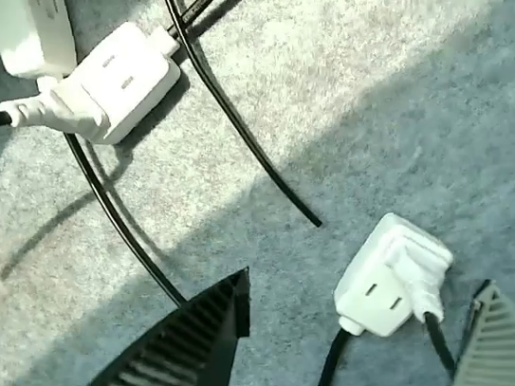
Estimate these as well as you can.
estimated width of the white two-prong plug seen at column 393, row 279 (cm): 4.6
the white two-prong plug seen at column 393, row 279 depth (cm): 18.6
